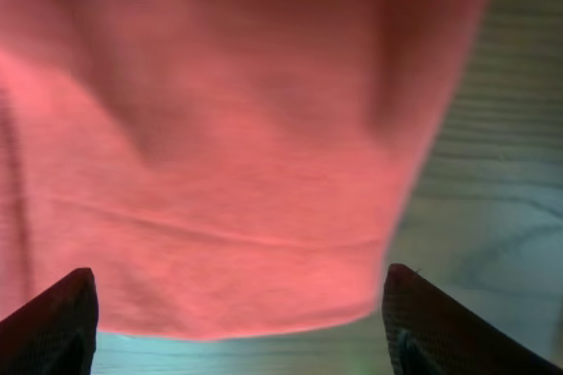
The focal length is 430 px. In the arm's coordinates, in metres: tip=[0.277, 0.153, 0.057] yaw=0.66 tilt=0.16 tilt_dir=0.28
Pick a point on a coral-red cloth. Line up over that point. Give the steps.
Coral-red cloth: pixel (136, 84)
Going straight down, the gripper lands at: (219, 204)
Gap right in the image ≈ -0.020 m
Gap up in the image ≈ 0.036 m
Image right, in the arm's axes = (cos(yaw), sin(yaw)) = (cos(0.66), sin(0.66)) = (0.790, 0.613)
Image up, in the arm's axes = (-sin(yaw), cos(yaw)) = (-0.613, 0.790)
Move = gap right × image right + gap up × image up = -0.020 × (0.790, 0.613) + 0.036 × (-0.613, 0.790) = (-0.038, 0.016) m
Goal = tip + move = (0.277, 0.153) + (-0.038, 0.016) = (0.239, 0.169) m
Distance to move = √((-0.038)² + 0.016²) = 0.041 m
Lined up already (within 0.02 m)? 0.041 ≥ 0.02, so no
